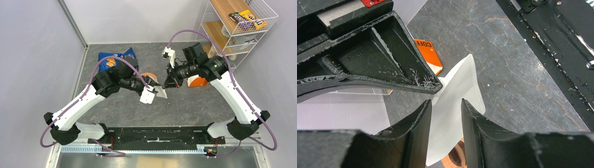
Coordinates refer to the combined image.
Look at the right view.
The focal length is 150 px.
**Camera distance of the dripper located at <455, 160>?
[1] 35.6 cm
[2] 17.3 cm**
[1]

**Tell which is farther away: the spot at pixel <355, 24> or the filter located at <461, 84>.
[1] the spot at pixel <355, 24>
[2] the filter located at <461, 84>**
[2]

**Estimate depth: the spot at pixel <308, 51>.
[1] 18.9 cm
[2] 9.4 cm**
[2]

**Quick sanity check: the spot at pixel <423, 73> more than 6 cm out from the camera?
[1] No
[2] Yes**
[2]

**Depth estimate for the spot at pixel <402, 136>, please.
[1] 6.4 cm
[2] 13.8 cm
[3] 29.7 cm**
[1]

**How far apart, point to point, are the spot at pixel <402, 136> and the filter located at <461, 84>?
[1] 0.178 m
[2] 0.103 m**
[2]

